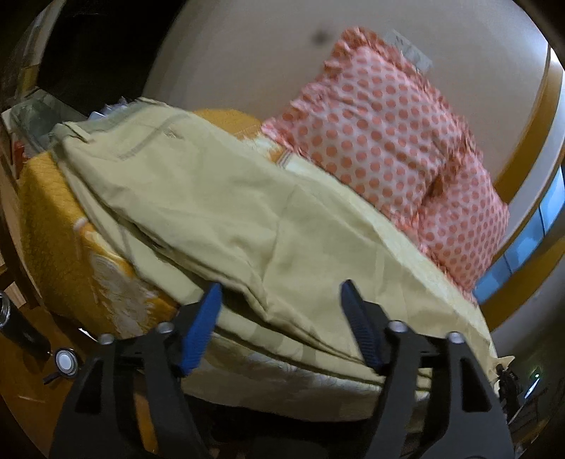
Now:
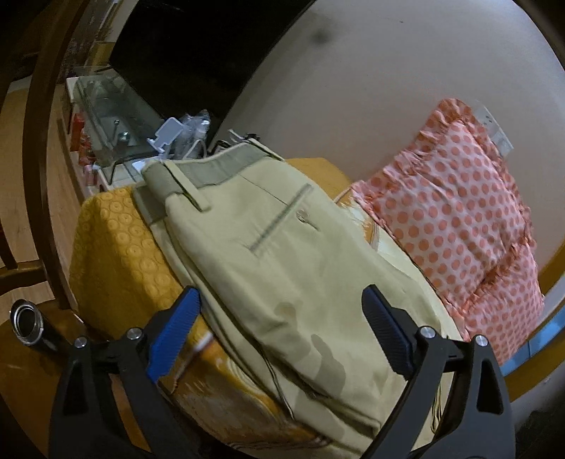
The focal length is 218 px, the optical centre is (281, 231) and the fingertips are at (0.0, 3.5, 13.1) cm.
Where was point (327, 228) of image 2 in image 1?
[193, 137]
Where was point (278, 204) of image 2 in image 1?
[149, 130]
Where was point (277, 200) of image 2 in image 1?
[150, 127]
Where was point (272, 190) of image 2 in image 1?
[147, 123]
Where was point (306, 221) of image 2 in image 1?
[172, 134]
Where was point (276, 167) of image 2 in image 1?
[156, 109]
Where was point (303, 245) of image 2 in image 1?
[166, 150]
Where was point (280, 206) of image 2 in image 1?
[150, 130]
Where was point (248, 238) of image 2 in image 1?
[120, 152]
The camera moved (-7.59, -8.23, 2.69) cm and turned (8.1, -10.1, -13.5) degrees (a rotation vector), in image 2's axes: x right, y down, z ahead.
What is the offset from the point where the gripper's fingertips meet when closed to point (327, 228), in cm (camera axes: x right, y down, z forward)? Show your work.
Same point in image 1: (193, 137)
Lens distortion: too large to triangulate
Depth ≈ 20.2 cm
Right of the camera = (x - centre x) · depth / focal length = (327 - 281) · 20.2 / 218 = 4.3 cm
Down from the camera = (y - centre y) · depth / focal length = (228 - 231) · 20.2 / 218 = -0.3 cm
Offset = (right, down, depth) - fingertips = (4.3, -0.3, 20.2) - (0.0, 3.5, 13.1) = (4.3, -3.8, 7.1) cm
Between the fingers? no
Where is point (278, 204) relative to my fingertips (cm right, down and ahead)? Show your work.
Same point in image 1: (149, 130)
Lens distortion: too large to triangulate
Depth ≈ 19.0 cm
Right of the camera = (x - centre x) · depth / focal length = (278 - 281) · 19.0 / 218 = -0.3 cm
Down from the camera = (y - centre y) · depth / focal length = (204 - 231) · 19.0 / 218 = -2.4 cm
Offset = (right, down, depth) - fingertips = (-0.3, -2.4, 19.0) - (0.0, 3.5, 13.1) = (-0.3, -5.9, 5.9) cm
Between the fingers? no
